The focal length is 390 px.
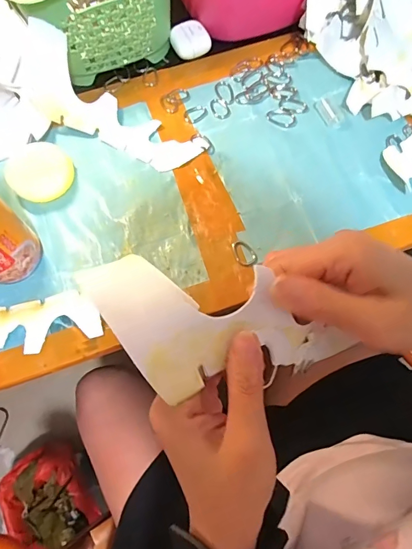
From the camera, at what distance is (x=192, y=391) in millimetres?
207

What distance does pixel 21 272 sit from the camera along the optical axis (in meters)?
0.39

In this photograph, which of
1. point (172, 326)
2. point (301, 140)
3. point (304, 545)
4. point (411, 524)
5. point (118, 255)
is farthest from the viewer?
point (301, 140)

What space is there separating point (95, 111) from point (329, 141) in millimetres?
270

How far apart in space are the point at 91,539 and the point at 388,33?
77.2cm

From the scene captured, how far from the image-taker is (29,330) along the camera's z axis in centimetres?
37.6

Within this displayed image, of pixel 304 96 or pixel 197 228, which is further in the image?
pixel 304 96

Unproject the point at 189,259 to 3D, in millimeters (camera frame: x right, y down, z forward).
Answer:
(-17, -15, 404)

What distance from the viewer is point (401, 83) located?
1.498 ft

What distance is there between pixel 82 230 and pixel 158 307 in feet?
0.81

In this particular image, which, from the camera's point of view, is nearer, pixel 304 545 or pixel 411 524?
pixel 411 524

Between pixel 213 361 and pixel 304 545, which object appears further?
pixel 304 545

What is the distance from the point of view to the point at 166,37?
18.99 inches

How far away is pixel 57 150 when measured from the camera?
0.42 metres

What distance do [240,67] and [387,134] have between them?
0.19 m

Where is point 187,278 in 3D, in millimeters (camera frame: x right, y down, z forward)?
(-19, 5, 397)

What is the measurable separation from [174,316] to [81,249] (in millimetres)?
238

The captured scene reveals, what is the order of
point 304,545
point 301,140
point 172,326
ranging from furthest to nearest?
point 301,140
point 304,545
point 172,326

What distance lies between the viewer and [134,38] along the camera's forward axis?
441 millimetres

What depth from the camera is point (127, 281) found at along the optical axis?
0.674ft

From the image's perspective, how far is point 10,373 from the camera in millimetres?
368

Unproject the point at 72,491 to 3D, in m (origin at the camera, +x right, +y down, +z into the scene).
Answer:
(-0.299, 0.486, 0.873)

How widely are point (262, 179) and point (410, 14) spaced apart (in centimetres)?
26.4
